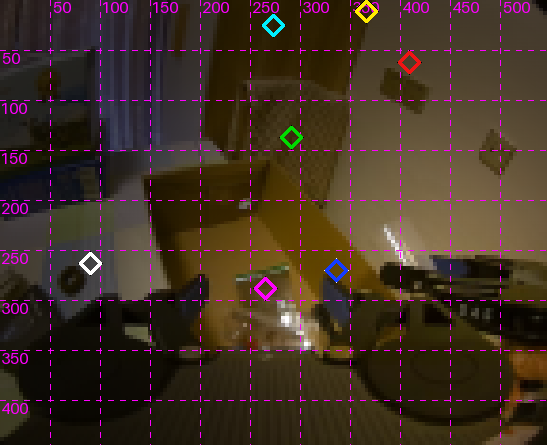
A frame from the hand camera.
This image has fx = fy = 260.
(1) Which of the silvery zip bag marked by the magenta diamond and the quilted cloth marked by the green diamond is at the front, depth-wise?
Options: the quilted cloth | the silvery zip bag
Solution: the silvery zip bag
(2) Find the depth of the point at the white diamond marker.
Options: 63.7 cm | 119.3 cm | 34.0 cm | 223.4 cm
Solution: 34.0 cm
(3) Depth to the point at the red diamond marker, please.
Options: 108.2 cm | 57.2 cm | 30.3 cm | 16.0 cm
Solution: 57.2 cm
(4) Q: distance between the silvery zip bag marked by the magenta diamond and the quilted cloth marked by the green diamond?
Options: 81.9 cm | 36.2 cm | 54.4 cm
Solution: 54.4 cm
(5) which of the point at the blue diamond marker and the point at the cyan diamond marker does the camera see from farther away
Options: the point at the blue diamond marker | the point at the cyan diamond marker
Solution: the point at the cyan diamond marker
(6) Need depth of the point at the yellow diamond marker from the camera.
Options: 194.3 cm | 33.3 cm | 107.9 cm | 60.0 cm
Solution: 60.0 cm
